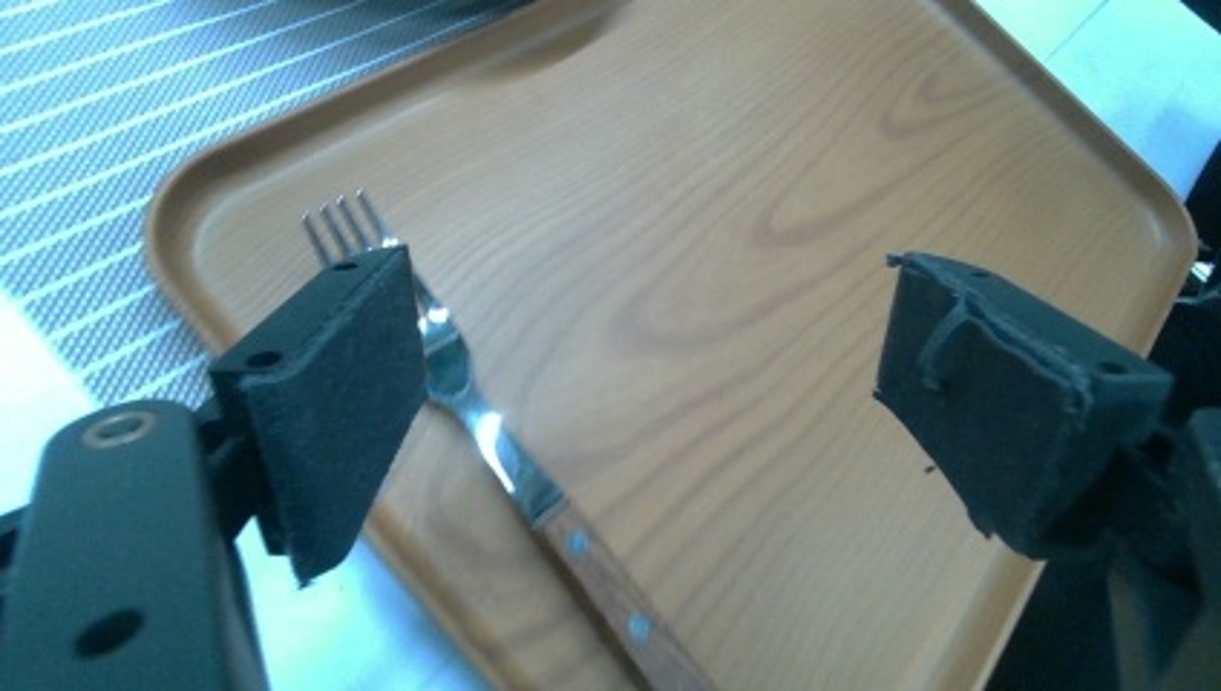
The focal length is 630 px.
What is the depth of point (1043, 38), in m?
0.359
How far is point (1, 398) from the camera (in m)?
0.151
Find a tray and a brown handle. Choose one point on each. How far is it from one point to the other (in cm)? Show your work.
Tray: at (655, 168), depth ≈ 23.2 cm
Brown handle: at (611, 597), depth ≈ 17.1 cm
Offset in the image plane ≈ 13.6 cm
Depth offset = 23.2 − 17.1 = 6.1 cm
Straight-line distance = √(offset in the image plane² + depth offset²) = √(13.6² + 6.1²) = 14.9 cm
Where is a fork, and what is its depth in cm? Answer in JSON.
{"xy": [349, 234], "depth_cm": 18.8}
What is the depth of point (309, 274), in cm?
18.0
